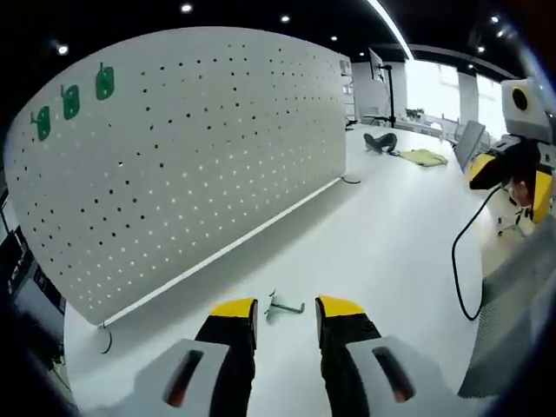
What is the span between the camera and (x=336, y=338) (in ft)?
0.191

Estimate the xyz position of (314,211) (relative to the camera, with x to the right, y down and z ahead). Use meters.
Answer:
(0.068, -0.002, 0.385)

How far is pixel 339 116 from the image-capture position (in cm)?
41.4

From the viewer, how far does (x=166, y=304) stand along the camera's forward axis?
215 millimetres

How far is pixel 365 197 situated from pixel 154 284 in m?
0.467

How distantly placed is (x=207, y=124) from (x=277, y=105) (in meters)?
0.132

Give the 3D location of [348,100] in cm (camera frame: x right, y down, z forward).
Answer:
(168.7, -286.3, 384.7)

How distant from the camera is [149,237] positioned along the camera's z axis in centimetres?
20.5

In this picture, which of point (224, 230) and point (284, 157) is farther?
point (284, 157)

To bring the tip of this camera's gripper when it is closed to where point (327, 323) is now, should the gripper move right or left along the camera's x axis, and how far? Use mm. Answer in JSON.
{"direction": "right", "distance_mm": 23}

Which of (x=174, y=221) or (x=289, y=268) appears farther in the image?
(x=289, y=268)

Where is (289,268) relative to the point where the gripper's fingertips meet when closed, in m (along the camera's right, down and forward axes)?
(0.013, 0.033, 0.139)

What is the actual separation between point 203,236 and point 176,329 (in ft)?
0.496

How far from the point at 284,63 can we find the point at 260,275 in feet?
1.192

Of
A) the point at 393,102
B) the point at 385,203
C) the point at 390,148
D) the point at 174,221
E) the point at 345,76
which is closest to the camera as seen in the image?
the point at 174,221

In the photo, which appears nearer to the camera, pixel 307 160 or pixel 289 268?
pixel 289 268

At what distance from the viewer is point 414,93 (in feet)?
10.869

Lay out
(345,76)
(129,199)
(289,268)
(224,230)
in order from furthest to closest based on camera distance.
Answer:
(345,76), (224,230), (289,268), (129,199)

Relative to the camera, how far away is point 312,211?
0.387m

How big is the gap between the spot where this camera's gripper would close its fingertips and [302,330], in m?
0.104

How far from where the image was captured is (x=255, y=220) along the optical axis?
0.337 meters

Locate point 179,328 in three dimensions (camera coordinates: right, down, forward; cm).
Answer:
(-14.0, 15.7, 18.2)

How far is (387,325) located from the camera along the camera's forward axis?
16.0cm

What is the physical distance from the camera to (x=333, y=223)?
342mm

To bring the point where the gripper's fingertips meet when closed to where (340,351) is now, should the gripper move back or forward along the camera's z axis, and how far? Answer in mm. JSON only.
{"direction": "back", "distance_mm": 74}

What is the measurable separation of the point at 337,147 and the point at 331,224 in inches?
9.13

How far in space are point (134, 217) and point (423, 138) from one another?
1672 mm
